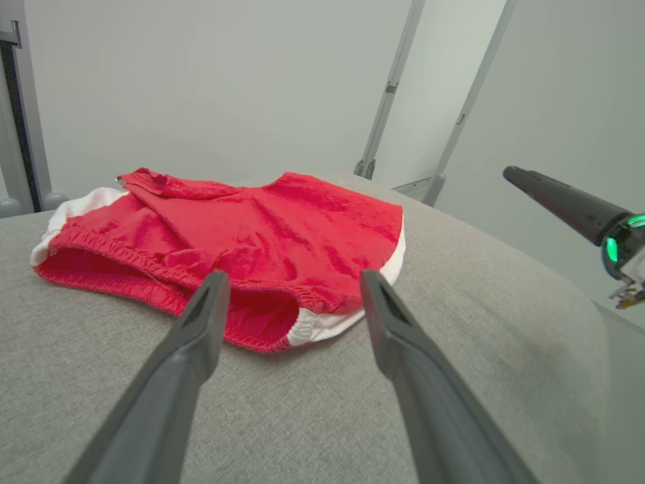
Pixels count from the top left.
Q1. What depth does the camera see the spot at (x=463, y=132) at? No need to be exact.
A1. 1161 mm.

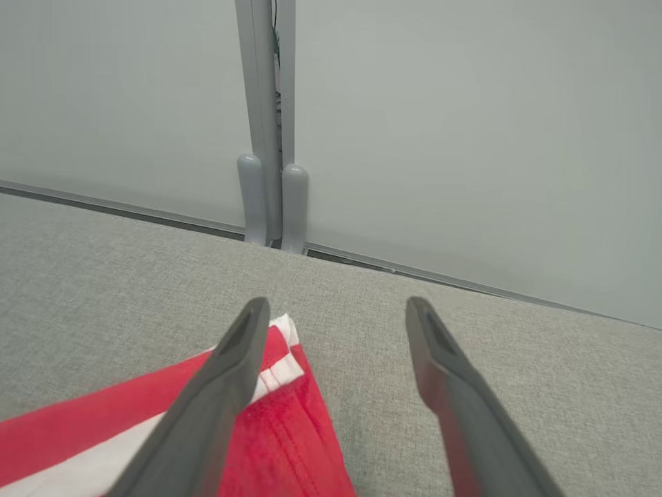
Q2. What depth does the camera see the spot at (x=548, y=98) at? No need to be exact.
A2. 378 mm.

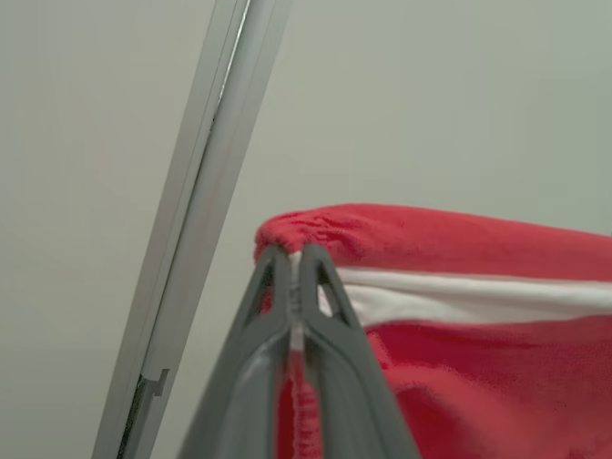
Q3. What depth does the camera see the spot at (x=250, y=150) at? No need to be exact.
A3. 469 mm.

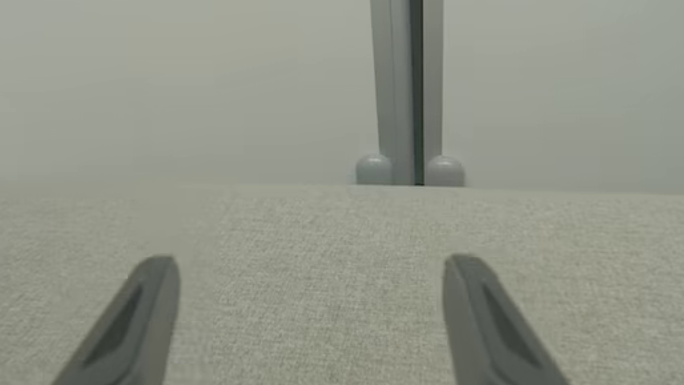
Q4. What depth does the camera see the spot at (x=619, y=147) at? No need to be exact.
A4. 634 mm.

